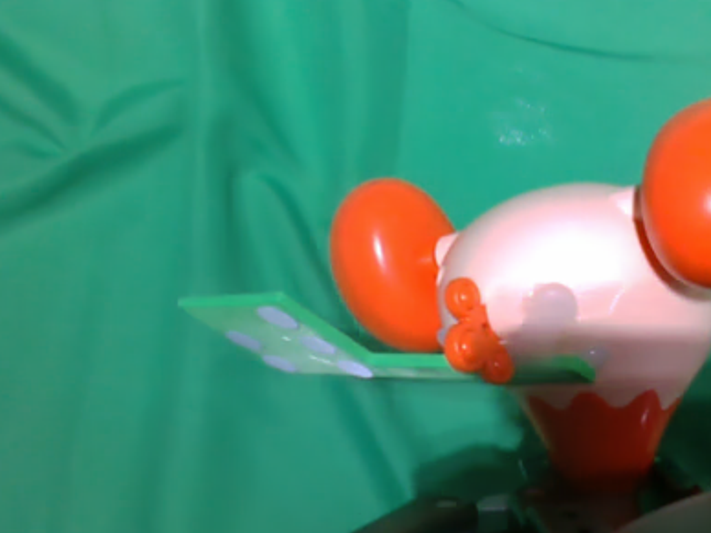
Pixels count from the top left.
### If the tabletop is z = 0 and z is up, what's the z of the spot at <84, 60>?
0 cm.

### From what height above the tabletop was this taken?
35 cm.

